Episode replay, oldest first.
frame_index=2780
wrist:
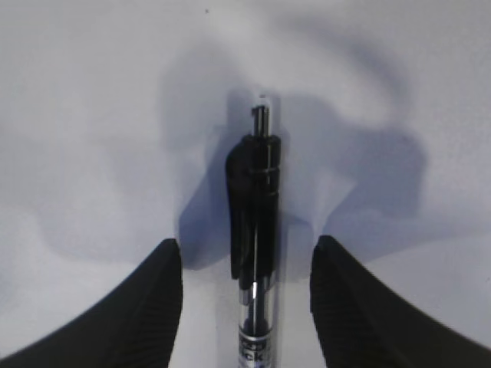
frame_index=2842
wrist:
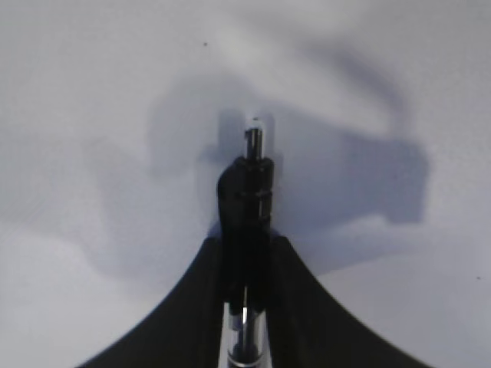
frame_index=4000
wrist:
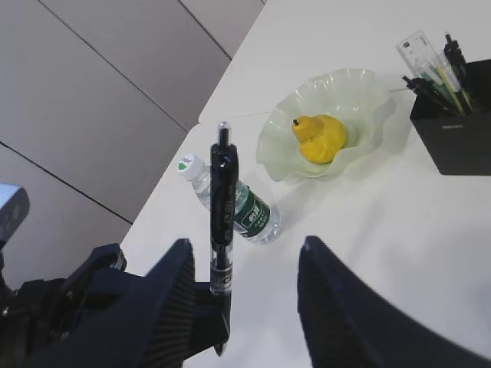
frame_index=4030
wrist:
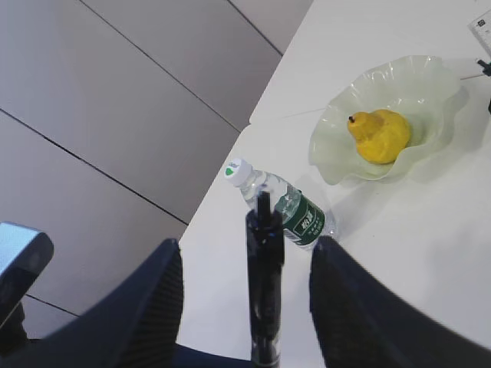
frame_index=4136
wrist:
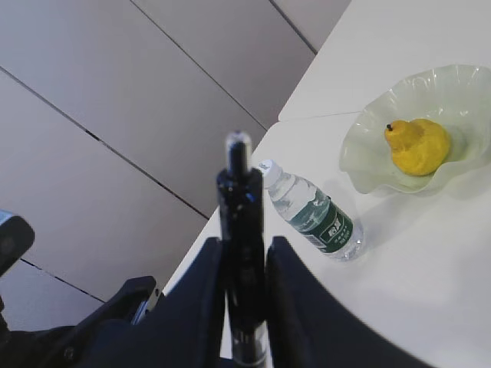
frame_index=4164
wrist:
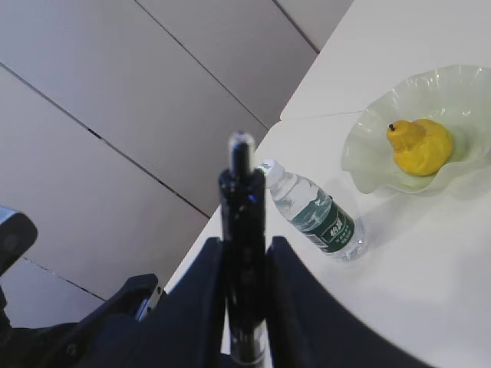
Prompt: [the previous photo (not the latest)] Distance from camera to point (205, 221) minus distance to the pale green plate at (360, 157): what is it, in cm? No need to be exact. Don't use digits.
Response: Sixty-seven centimetres.

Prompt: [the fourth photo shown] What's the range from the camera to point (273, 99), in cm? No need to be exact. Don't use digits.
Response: Ninety-three centimetres.

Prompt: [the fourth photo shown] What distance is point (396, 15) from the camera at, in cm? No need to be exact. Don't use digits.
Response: Seventy-four centimetres.

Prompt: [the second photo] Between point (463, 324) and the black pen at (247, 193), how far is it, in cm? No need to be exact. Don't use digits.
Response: Nine centimetres.

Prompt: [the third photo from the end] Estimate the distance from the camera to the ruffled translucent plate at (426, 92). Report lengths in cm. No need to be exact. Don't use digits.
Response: Fifty-three centimetres.

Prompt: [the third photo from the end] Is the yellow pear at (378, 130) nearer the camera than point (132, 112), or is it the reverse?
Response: The yellow pear at (378, 130).

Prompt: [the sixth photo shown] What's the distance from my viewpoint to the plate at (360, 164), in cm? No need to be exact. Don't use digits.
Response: Fifty-six centimetres.

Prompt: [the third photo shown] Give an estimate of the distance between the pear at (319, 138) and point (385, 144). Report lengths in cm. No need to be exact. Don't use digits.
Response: Nine centimetres.

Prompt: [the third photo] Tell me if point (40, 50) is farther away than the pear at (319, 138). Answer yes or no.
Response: Yes.

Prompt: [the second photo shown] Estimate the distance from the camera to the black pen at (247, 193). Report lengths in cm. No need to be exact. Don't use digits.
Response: Eleven centimetres.

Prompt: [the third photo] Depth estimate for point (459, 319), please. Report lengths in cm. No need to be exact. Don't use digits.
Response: Thirty-five centimetres.

